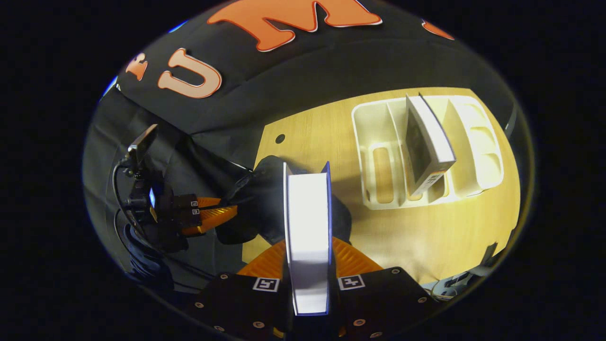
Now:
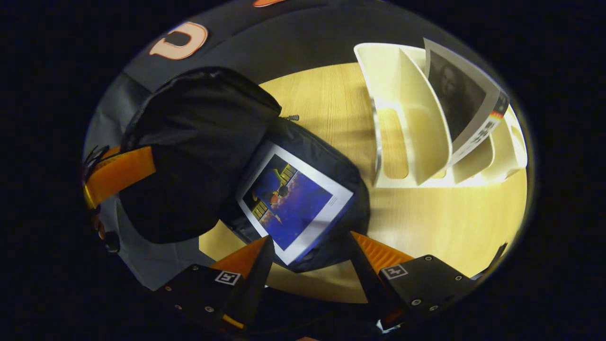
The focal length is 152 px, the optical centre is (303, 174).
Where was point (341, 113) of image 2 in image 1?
[346, 153]
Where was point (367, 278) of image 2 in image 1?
on the gripper
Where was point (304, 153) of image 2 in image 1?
hidden
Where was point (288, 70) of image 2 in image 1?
[301, 109]
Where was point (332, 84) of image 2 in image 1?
[338, 123]
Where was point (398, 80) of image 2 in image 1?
[384, 127]
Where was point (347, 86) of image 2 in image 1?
[350, 126]
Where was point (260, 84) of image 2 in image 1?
[279, 121]
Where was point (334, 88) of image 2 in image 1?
[339, 128]
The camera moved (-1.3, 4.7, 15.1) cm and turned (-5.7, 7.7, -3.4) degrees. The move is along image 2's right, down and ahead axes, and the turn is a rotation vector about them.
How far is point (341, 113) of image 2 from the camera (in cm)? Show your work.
Match in image 1: (346, 153)
Lens distortion: too large to triangulate
Depth ≈ 34.0 cm
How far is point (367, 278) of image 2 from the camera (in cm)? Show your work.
Match in image 1: it moves with the camera, so can't triangulate
Depth ≈ 7.3 cm
